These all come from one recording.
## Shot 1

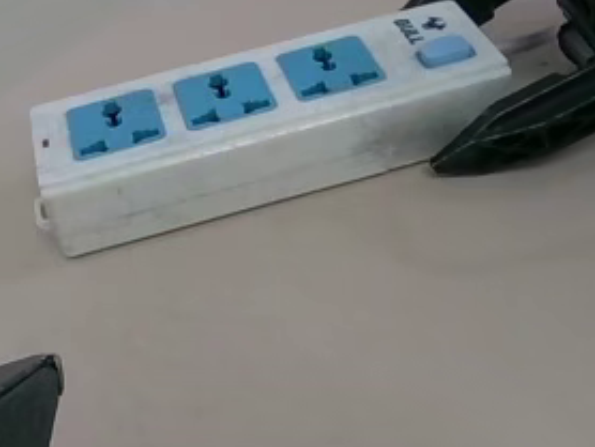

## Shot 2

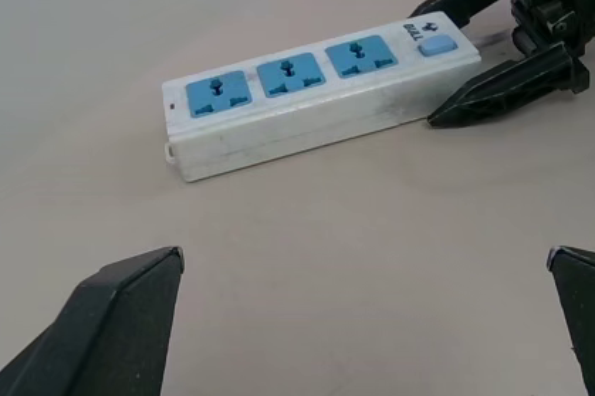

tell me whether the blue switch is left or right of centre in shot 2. right
